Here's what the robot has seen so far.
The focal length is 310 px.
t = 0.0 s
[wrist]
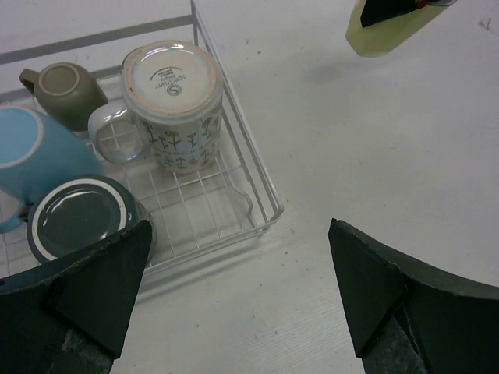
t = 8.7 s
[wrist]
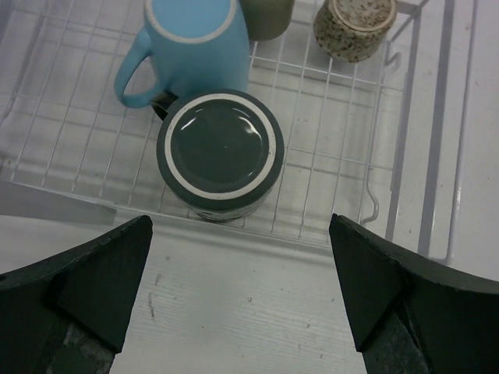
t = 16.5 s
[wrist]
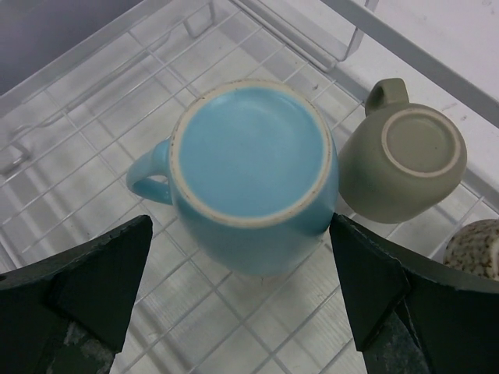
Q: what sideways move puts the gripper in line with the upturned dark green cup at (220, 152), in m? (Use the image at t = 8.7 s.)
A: Left: 0.013 meters.
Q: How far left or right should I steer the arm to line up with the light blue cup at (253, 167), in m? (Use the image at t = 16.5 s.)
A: Right: 0.008 meters.
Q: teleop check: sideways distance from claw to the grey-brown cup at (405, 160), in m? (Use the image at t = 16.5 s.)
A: Right: 0.085 meters.
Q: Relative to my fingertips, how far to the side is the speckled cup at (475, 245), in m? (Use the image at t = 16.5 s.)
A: Right: 0.129 meters.
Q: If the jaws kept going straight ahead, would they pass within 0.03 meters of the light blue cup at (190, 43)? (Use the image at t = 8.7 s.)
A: Nope.
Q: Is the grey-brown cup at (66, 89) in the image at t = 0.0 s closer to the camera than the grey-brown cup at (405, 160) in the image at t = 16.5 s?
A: Nope.
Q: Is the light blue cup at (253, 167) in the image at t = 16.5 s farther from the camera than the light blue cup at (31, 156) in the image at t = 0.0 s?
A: Nope.
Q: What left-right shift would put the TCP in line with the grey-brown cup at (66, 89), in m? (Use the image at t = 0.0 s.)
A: Left: 0.184 meters.
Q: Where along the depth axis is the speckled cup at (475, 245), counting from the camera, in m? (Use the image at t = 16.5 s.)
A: 0.164 meters.
